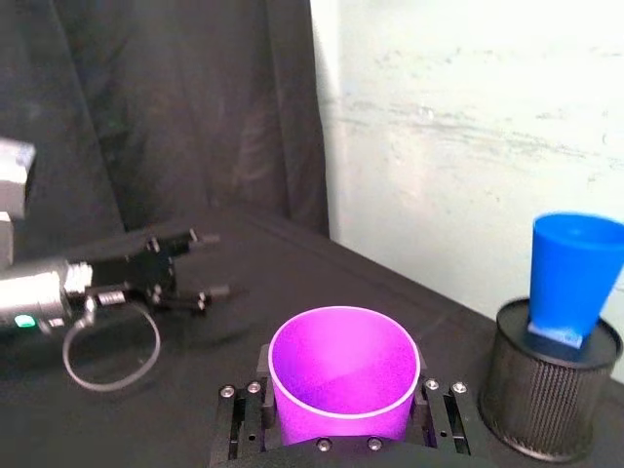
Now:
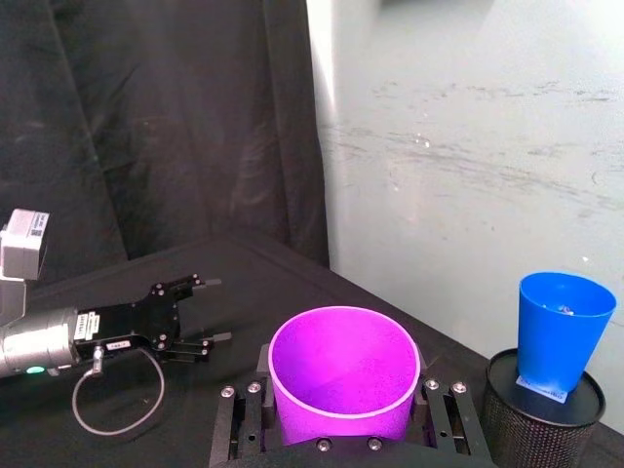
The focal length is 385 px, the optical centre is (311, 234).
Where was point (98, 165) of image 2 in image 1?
[94, 133]
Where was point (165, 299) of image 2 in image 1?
[161, 256]
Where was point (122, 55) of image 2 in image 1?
[117, 18]
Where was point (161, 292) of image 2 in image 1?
[157, 248]
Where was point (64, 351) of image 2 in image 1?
[56, 304]
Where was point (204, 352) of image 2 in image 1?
[200, 306]
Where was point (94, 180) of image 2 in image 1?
[89, 149]
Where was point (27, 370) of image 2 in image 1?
[17, 322]
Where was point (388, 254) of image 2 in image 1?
[390, 231]
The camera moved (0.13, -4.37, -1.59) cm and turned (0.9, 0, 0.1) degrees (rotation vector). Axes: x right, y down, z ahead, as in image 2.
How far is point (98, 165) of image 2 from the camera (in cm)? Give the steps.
In image 1: (94, 133)
Lens distortion: small
With the camera's turn undone = (94, 133) rotated by (-0.9, 0, -0.1) degrees = (95, 140)
Parallax in y = 140 - 165 = -25 px
Pixels from centre = 140 - 234 = -94 px
Depth = (focal length * move down - pixels from centre * move ahead) / parallax = (385 * (-4.37) - (-94) * (-1.59)) / (-25) = (-1682.45 - 149.46) / (-25) = -1831.91 / (-25) = 73.3 cm
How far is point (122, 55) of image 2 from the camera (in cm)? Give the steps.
In image 1: (117, 18)
Lens distortion: small
With the camera's turn undone = (117, 18) rotated by (-0.9, 0, -0.1) degrees = (118, 26)
Parallax in y = 26 - 55 = -29 px
Pixels from centre = 26 - 234 = -208 px
Depth = (focal length * move down - pixels from centre * move ahead) / parallax = (385 * (-4.37) - (-208) * (-1.59)) / (-29) = (-1682.45 - 330.72) / (-29) = -2013.17 / (-29) = 69.4 cm
